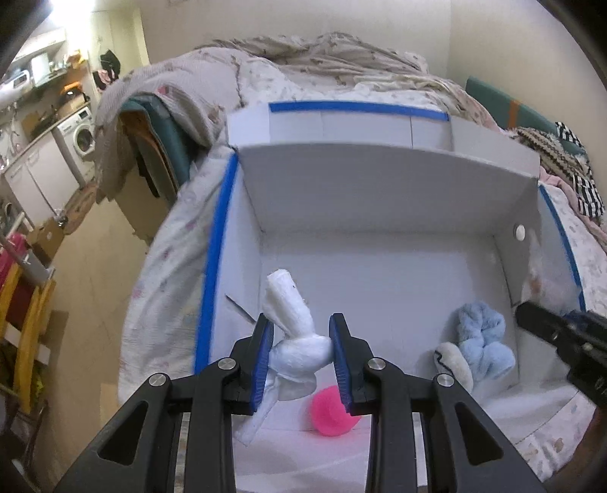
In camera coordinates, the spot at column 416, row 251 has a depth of 25.2 centimeters.
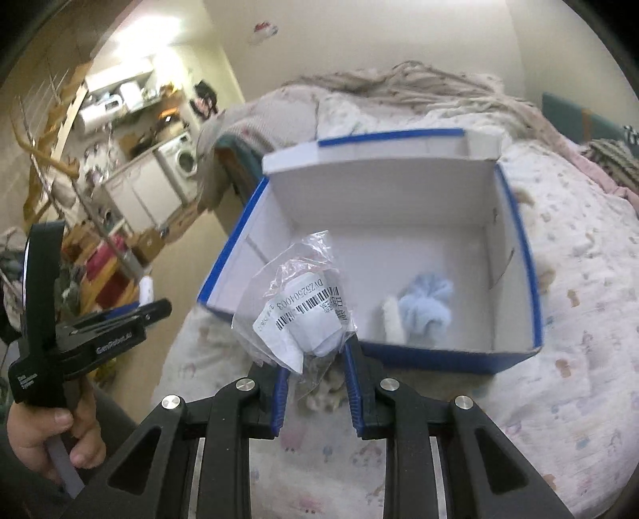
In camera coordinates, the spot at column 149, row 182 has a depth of 205.1 centimeters.
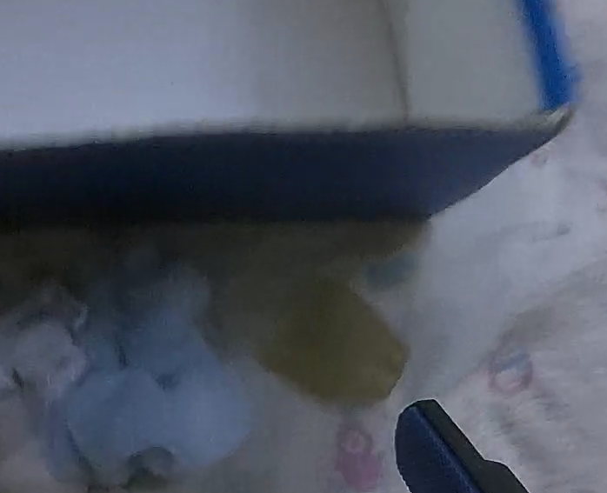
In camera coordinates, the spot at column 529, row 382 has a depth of 19.2 centimeters.
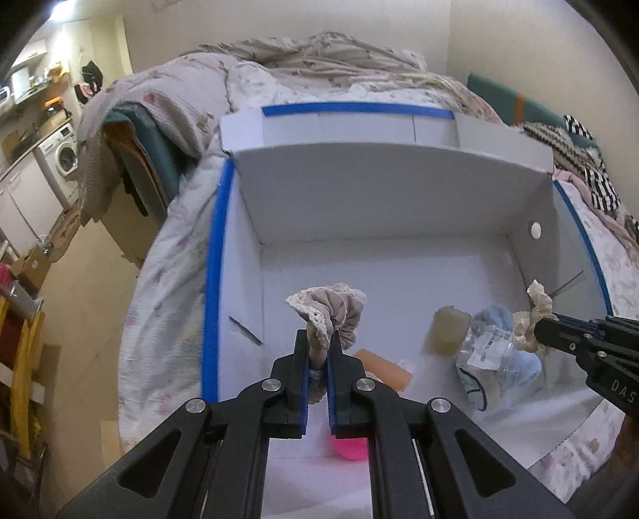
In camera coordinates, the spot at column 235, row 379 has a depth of 12.7 centimeters.
